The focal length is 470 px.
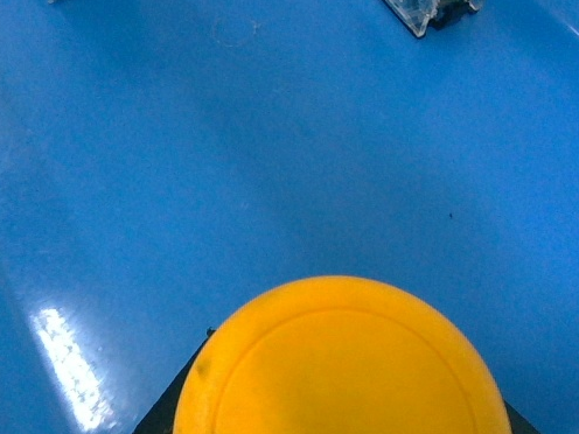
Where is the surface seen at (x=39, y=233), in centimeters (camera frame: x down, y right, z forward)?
(0.5, -7.6, 13.9)

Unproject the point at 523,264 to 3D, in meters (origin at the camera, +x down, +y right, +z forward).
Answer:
(0.014, 0.068, 0.137)

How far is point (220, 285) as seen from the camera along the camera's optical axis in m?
0.133

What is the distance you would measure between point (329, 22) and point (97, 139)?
0.306 ft

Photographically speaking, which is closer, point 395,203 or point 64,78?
point 395,203

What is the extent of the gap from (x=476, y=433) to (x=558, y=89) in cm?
14.4

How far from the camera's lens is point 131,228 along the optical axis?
0.141 meters

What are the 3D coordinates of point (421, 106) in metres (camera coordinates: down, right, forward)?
(-0.037, 0.044, 0.161)

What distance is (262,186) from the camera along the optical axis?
0.147 meters

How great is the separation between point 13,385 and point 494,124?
0.163 meters

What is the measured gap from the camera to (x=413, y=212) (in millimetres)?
144

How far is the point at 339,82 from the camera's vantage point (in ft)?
0.543

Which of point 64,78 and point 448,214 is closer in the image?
point 448,214

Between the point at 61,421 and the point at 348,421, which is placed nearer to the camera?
the point at 348,421

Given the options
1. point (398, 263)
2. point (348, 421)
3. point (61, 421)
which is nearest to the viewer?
point (348, 421)

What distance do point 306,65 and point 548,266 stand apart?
102 millimetres

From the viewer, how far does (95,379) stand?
121mm

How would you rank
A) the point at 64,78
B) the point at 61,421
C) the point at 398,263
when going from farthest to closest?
the point at 64,78 → the point at 398,263 → the point at 61,421

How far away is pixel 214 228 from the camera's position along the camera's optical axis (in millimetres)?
141

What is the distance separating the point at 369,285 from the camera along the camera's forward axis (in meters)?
0.069

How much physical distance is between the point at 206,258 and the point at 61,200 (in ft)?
0.165

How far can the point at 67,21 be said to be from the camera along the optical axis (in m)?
0.177

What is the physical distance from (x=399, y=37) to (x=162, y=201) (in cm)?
10.3
